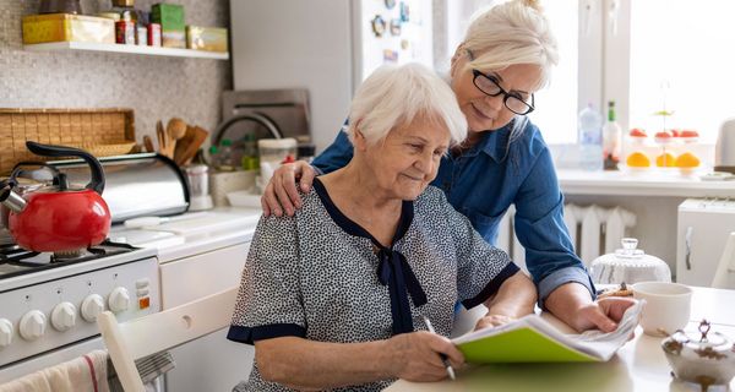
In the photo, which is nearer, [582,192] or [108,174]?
[108,174]

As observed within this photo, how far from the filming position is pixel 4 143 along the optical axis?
2.29 m

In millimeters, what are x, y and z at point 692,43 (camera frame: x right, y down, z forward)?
(1314, -616, 2998)

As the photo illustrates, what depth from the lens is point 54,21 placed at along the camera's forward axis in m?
2.32

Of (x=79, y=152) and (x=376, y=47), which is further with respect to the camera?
(x=376, y=47)

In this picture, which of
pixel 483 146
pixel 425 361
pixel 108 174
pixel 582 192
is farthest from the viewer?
pixel 582 192

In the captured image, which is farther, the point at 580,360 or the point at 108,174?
the point at 108,174

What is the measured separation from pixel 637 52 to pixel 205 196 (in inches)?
73.5

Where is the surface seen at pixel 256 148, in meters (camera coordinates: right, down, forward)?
(-0.46, -0.20, 3.11)

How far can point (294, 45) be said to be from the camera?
9.82 feet

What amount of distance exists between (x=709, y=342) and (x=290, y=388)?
2.26 feet

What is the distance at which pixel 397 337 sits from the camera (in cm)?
114

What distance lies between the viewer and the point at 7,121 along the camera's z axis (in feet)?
7.55

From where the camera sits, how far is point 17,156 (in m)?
2.34

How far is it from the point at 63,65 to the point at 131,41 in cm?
24

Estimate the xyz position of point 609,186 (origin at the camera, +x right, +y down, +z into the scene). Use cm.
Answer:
(92, -3, 281)

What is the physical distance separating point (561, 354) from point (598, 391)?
0.08 metres

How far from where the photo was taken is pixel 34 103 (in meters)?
2.43

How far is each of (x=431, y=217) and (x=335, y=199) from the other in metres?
0.22

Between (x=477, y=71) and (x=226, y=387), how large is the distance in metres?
1.39

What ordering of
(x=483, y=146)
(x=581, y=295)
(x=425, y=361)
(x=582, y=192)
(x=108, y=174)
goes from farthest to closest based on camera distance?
(x=582, y=192) → (x=108, y=174) → (x=483, y=146) → (x=581, y=295) → (x=425, y=361)

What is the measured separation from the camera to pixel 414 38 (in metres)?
3.25

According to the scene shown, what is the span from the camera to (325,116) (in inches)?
117
